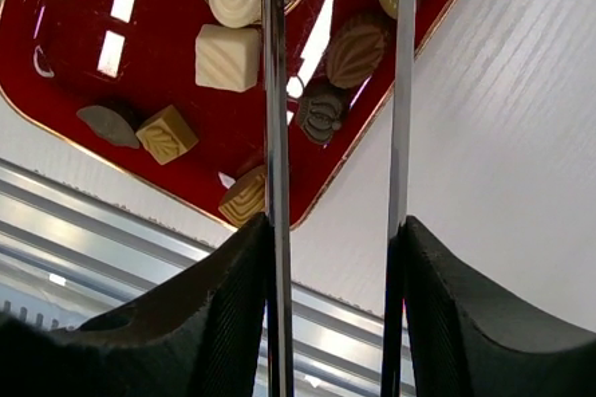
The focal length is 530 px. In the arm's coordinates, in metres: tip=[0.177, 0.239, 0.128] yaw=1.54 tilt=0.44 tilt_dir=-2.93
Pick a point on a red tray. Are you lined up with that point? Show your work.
Red tray: at (55, 18)
Where the gripper would land: (362, 109)
Offset right in the image ≈ -0.147 m
Offset up in the image ≈ 0.034 m
Image right, in the arm's axes = (cos(yaw), sin(yaw)) = (cos(1.54), sin(1.54)) = (0.031, 1.000)
Image up, in the arm's axes = (-sin(yaw), cos(yaw)) = (-1.000, 0.031)
Move = offset right · image right + offset up · image up = -0.147 · (0.031, 1.000) + 0.034 · (-1.000, 0.031) = (-0.039, -0.146) m
Target = tip + move = (0.177, 0.239) + (-0.039, -0.146) = (0.138, 0.093) m
Length of the move = √((-0.039)² + (-0.146)²) = 0.151 m
Lined up (within 0.02 m)? 0.151 ≥ 0.02, so no
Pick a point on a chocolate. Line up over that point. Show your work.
Chocolate: at (356, 51)
Where the gripper would land: (362, 109)
Offset right in the image ≈ -0.004 m
Offset up in the image ≈ 0.026 m
Image right, in the arm's axes = (cos(yaw), sin(yaw)) = (cos(1.54), sin(1.54)) = (0.031, 1.000)
Image up, in the arm's axes = (-sin(yaw), cos(yaw)) = (-1.000, 0.031)
Move = offset right · image right + offset up · image up = -0.004 · (0.031, 1.000) + 0.026 · (-1.000, 0.031) = (-0.026, -0.003) m
Target = tip + move = (0.177, 0.239) + (-0.026, -0.003) = (0.151, 0.236) m
Length of the move = √((-0.026)² + (-0.003)²) = 0.026 m
Lined up to begin with (within 0.02 m)? 0.026 ≥ 0.02, so no
